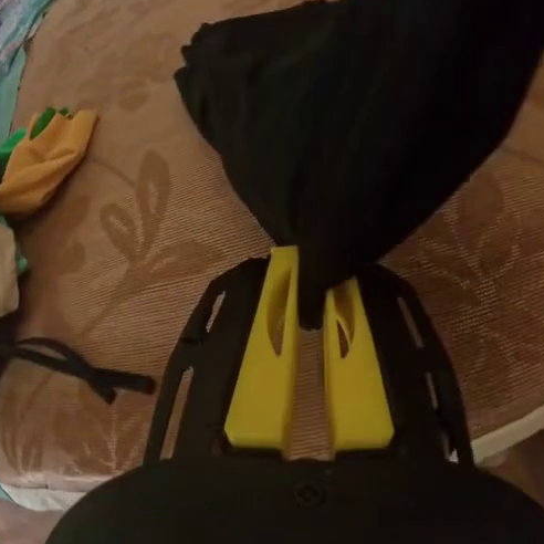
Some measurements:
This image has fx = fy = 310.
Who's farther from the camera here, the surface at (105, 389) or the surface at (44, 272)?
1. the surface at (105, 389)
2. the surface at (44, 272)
2
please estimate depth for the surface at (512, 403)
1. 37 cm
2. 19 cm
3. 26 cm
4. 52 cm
2
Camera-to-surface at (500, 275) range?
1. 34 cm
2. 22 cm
2
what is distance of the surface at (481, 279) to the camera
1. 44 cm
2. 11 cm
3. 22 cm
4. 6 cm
3
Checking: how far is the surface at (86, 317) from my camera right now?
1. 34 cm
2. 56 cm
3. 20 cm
1
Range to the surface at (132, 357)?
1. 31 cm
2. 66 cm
1
